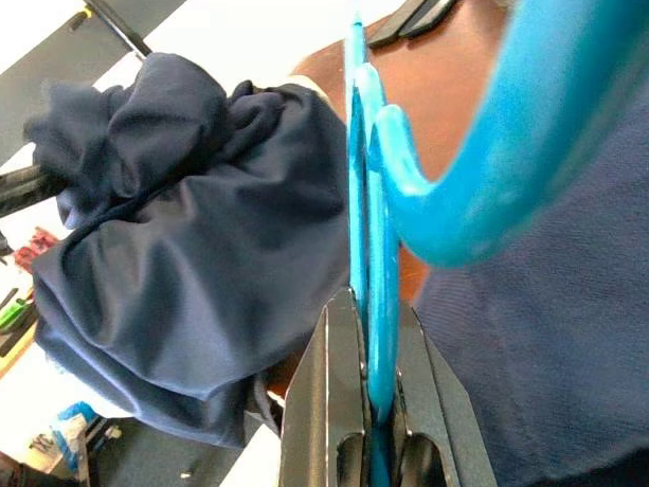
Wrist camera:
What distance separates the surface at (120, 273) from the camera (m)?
Around 0.269 m.
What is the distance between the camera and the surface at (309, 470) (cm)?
That's 6.2 cm.
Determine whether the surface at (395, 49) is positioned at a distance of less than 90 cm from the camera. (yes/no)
yes
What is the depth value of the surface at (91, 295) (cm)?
Somewhere near 26.7 cm.
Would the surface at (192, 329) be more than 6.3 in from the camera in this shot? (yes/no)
yes
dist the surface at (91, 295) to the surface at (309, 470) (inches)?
About 9.8 in, straight-line.
